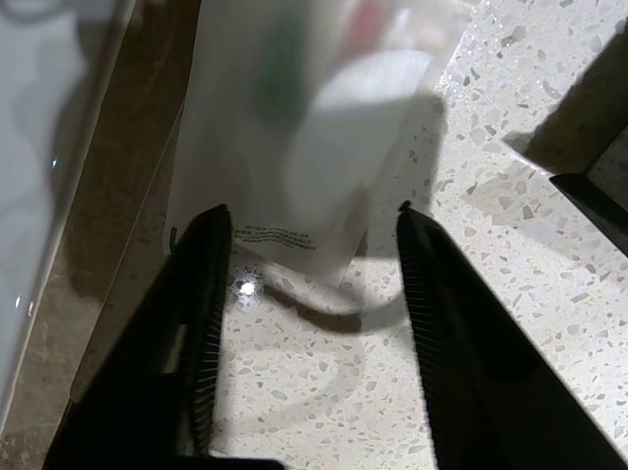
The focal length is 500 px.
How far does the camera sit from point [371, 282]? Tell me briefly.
Along the camera's viewing axis, point [371, 282] is 18 cm out.

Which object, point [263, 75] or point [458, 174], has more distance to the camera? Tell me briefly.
Seen from the camera, of point [263, 75] and point [458, 174] the further one is point [458, 174].

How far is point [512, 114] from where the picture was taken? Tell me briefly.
Point [512, 114] lies at roughly 15 cm from the camera.

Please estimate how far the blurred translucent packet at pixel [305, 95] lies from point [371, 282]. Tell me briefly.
From the blurred translucent packet at pixel [305, 95] to point [371, 282] it is 7 cm.

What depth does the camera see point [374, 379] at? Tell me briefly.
Point [374, 379] is at a depth of 20 cm.

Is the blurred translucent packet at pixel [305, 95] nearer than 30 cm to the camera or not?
yes

